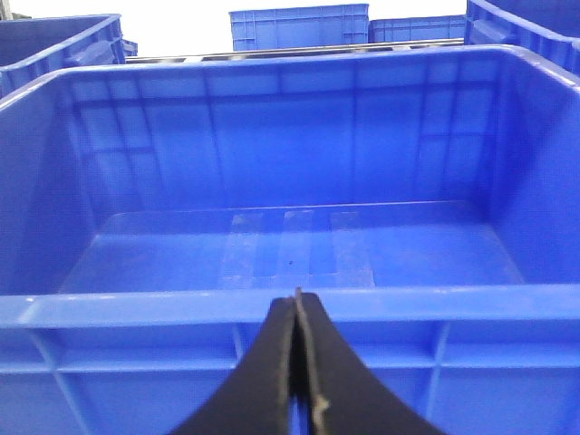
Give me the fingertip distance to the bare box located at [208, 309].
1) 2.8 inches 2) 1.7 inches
2) 1.7 inches
